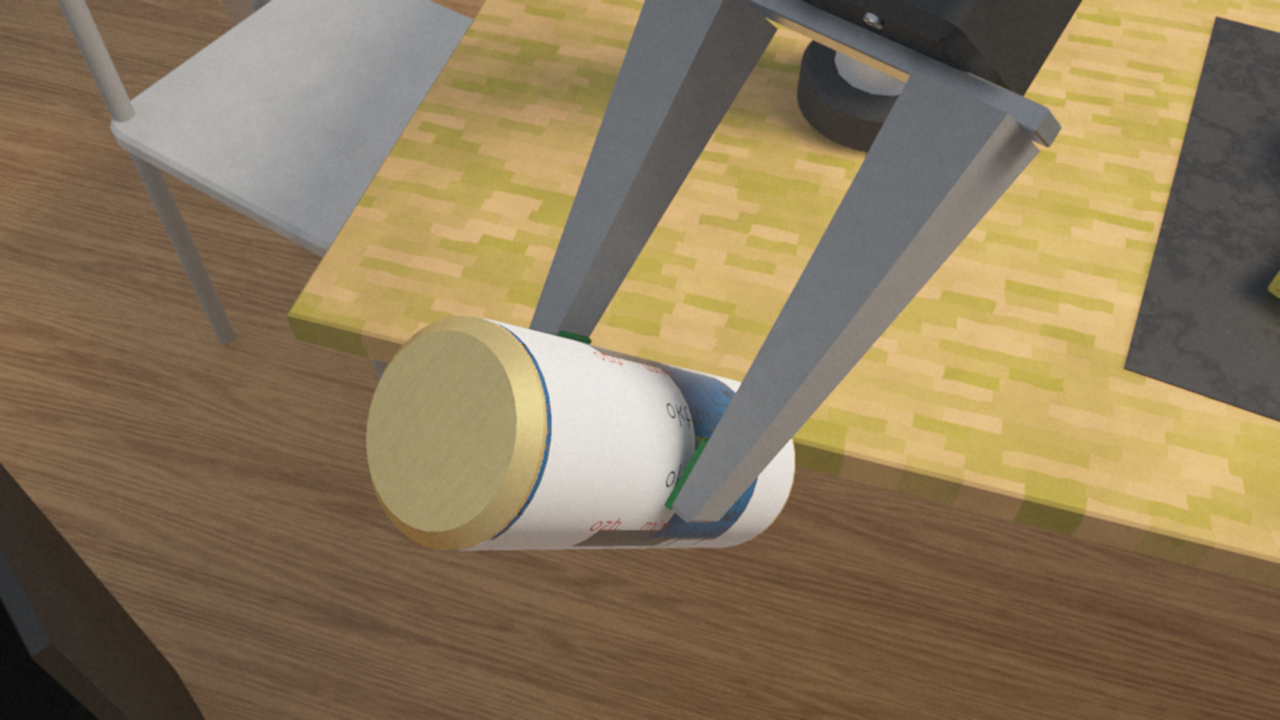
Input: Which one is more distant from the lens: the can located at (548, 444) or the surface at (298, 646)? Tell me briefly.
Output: The surface at (298, 646) is the more distant one.
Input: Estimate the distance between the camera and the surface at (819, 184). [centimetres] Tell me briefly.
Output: It's about 76.4 centimeters away.
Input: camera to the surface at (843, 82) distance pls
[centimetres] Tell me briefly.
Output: 77.4 centimeters from the camera.
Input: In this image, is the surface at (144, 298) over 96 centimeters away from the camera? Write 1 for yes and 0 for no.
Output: 1
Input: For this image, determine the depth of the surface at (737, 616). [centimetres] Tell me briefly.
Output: Its depth is about 152.4 centimeters.
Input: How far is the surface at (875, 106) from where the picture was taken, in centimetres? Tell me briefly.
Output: Roughly 76.0 centimeters.
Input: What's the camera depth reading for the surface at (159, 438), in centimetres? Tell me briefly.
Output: Its depth is about 169.0 centimeters.
